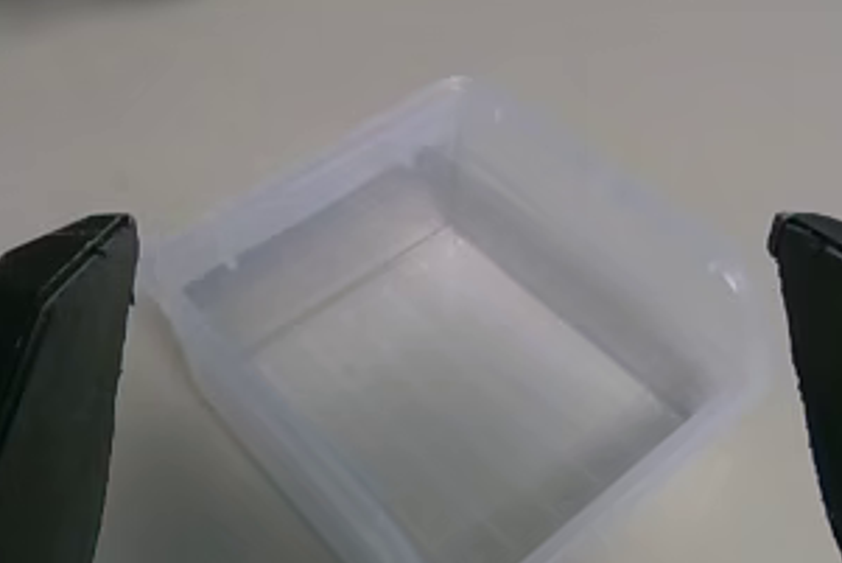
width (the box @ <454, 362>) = 12.3 centimetres.
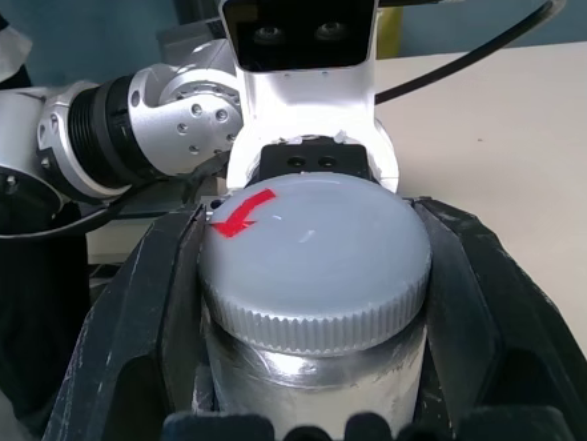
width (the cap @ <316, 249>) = 4.9 centimetres.
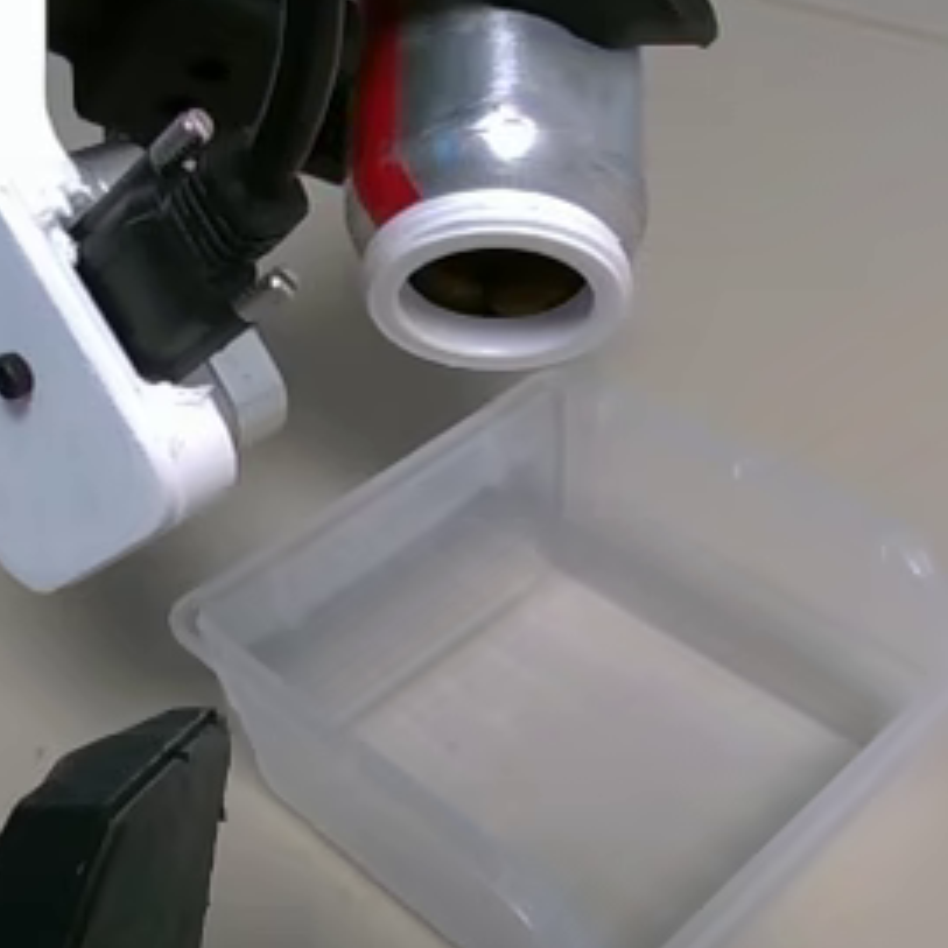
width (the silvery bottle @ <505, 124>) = 5.1 centimetres.
